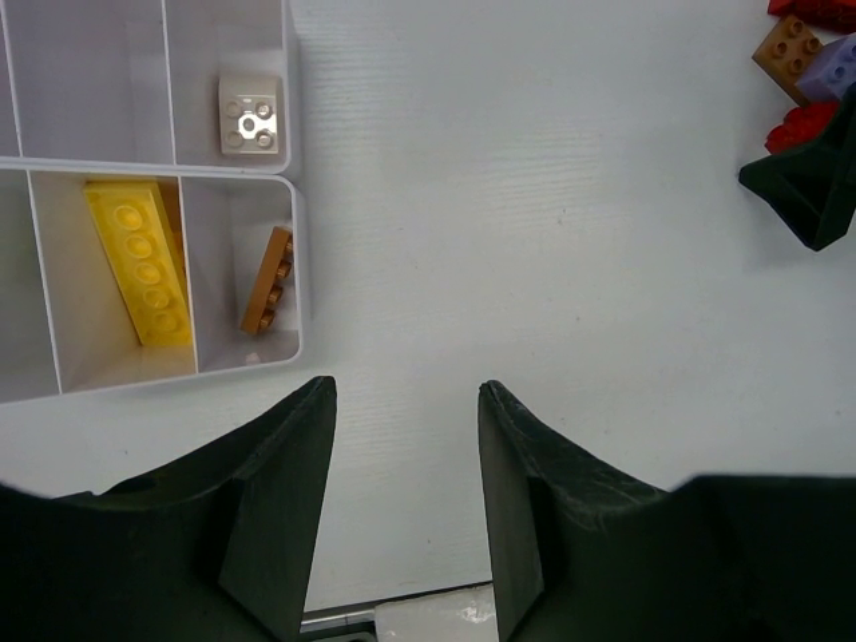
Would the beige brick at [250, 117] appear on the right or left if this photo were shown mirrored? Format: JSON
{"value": "right"}
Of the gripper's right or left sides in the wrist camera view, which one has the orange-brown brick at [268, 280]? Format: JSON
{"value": "left"}
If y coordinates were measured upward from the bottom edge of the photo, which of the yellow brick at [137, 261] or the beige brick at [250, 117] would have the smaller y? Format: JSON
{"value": "the yellow brick"}
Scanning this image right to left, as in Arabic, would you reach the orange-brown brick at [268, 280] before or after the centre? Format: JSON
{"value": "after"}
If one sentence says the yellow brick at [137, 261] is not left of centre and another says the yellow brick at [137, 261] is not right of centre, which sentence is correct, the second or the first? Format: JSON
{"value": "the second"}
